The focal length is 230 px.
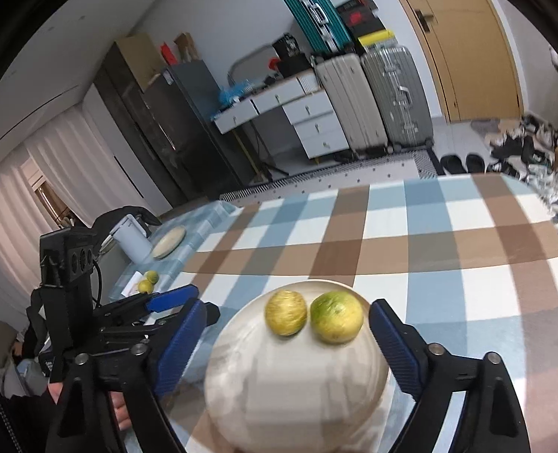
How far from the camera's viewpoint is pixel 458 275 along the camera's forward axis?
0.612 ft

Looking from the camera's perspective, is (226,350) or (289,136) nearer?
(226,350)

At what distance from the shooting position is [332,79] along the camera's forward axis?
126.3 cm

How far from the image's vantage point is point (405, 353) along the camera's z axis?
67 millimetres

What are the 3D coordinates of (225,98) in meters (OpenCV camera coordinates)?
(-0.479, -1.145, 1.771)

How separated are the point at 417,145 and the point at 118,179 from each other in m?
3.593

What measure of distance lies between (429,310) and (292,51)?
5.584 ft

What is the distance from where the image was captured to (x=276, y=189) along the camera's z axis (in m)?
1.813

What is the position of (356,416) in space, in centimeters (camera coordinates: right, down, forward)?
(6.3, 15.6, 13.2)

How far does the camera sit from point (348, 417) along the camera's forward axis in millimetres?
135

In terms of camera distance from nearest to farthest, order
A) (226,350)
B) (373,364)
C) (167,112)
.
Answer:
(373,364) → (226,350) → (167,112)

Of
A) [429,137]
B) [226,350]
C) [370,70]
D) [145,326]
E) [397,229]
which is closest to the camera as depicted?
[145,326]

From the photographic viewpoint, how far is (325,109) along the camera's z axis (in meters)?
1.432

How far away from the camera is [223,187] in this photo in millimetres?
2239

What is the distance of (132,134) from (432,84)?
3.211 metres

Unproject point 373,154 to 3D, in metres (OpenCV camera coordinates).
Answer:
(0.679, -0.538, 1.506)

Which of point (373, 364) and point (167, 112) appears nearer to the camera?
point (373, 364)

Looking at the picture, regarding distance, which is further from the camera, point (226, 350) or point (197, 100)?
point (197, 100)

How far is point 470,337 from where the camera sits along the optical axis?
13.2 cm

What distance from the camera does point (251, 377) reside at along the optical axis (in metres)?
0.210

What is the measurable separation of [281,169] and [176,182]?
133.7 centimetres

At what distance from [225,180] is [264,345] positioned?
6.797ft

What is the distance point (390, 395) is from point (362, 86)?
1581 millimetres
